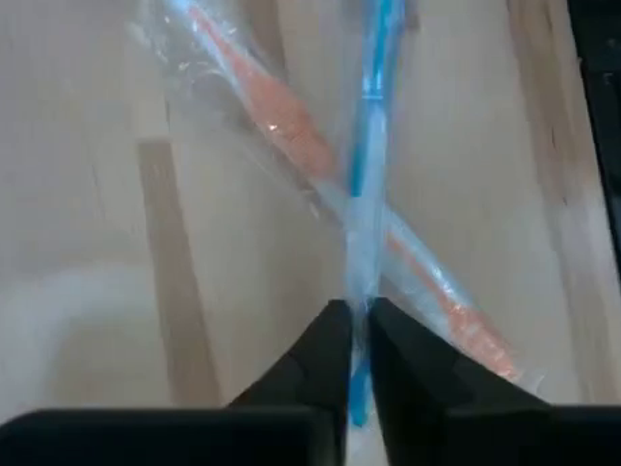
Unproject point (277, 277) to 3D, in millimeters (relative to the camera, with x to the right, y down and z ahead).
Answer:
(-9, 13, 124)

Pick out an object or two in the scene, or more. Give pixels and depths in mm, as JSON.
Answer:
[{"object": "blue toothbrush", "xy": [367, 154], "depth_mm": 131}]

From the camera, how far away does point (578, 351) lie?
13.6 centimetres

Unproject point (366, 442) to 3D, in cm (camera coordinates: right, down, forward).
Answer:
(1.6, 6.0, 12.4)

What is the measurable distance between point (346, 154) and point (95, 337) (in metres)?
0.09

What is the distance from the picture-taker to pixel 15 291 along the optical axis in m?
0.11

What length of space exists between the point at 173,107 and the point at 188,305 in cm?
5.6

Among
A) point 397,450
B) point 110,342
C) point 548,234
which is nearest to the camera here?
point 397,450

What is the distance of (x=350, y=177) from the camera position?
0.13 m

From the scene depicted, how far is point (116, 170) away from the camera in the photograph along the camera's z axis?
0.12 metres

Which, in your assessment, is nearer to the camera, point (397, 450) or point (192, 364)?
point (397, 450)

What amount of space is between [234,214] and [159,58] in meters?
0.05

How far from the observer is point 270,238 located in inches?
4.93

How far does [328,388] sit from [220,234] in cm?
7.0

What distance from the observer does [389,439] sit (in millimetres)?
84

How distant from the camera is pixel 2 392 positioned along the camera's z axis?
111 millimetres

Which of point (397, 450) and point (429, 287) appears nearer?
point (397, 450)

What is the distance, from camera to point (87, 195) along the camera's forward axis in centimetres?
11.9
